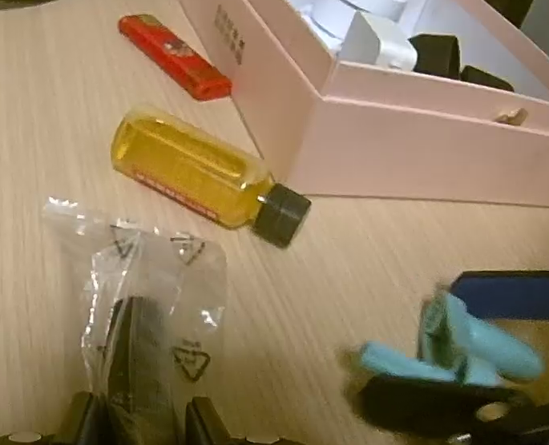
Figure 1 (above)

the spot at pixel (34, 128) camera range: 25.5 cm
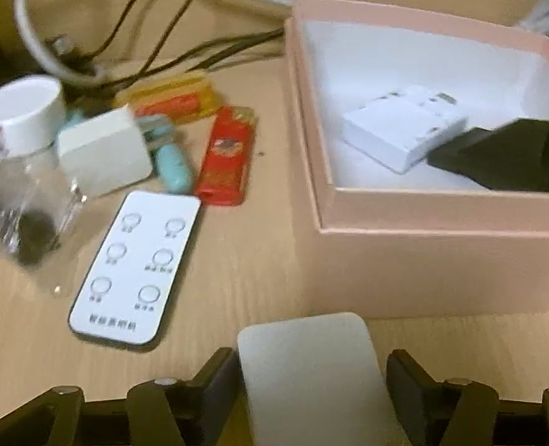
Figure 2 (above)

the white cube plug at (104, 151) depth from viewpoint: 22.2 cm
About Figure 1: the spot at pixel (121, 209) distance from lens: 23.6 cm
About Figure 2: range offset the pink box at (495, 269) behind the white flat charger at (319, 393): 4.3 cm
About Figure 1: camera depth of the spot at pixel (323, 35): 38.0 cm
